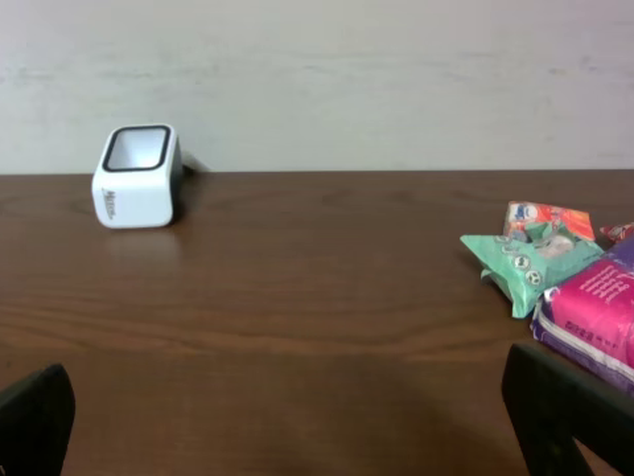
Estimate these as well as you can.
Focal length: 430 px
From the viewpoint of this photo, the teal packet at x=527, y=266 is 339mm away.
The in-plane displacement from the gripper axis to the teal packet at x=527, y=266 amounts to 199mm right and 92mm down.
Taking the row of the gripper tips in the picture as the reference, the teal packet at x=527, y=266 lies above it.
